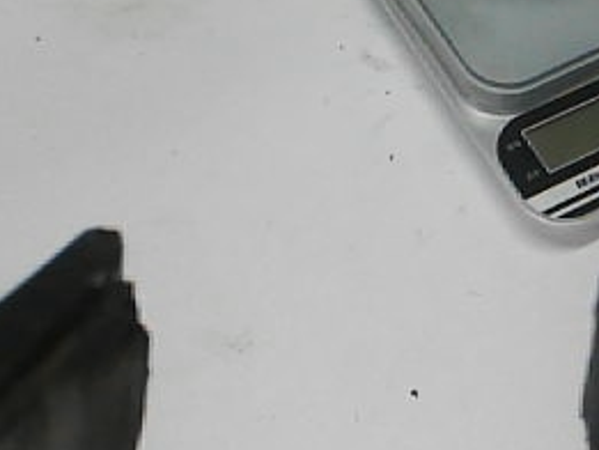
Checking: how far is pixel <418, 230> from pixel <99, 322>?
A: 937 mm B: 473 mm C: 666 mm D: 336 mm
D: 336 mm
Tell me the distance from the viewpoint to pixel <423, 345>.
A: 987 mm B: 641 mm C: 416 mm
C: 416 mm
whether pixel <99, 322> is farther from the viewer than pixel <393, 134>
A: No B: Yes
A: No
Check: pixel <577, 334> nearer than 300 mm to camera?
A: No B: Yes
A: No
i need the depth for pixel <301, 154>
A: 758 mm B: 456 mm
B: 456 mm
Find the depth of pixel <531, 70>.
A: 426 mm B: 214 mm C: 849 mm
A: 426 mm
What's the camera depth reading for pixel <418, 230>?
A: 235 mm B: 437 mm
B: 437 mm
